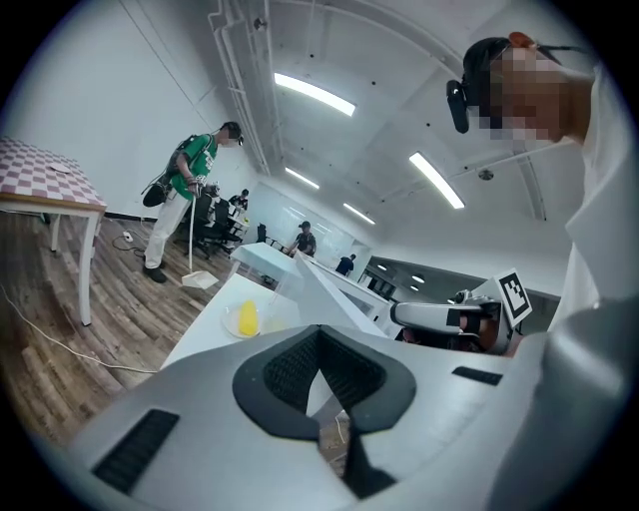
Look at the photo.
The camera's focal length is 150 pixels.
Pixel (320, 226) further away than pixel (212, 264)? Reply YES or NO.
YES
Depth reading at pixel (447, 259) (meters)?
3.0
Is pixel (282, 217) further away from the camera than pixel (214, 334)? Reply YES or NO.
YES
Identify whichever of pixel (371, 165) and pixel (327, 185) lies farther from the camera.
pixel (327, 185)
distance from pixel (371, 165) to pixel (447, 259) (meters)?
3.1
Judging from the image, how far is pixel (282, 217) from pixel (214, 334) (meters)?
5.5
